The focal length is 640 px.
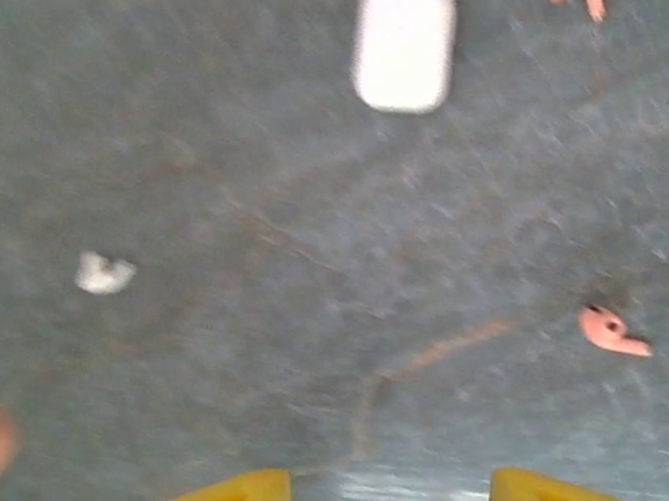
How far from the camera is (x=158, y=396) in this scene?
15.18 inches

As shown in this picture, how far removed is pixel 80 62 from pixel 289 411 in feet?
0.794

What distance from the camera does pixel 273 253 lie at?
1.134 feet

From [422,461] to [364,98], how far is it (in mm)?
185

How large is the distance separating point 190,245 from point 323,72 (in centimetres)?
12.4

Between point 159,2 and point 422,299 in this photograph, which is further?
point 159,2

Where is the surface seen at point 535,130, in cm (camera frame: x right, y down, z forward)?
(9.1, -5.5, 28.3)

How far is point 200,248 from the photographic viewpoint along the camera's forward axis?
0.366m

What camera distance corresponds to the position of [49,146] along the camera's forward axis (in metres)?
0.409

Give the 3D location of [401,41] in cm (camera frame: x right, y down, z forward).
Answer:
(3.1, -9.5, 28.7)

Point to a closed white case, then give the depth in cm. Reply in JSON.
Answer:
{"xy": [401, 42], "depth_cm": 28.7}

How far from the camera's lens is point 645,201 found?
265mm

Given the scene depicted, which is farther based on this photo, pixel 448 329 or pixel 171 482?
pixel 171 482

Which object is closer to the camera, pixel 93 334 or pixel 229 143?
pixel 229 143

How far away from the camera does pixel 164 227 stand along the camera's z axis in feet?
1.231

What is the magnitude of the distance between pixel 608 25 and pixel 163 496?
354 millimetres

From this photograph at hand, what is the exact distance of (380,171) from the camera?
0.316 m

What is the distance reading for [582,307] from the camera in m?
0.279
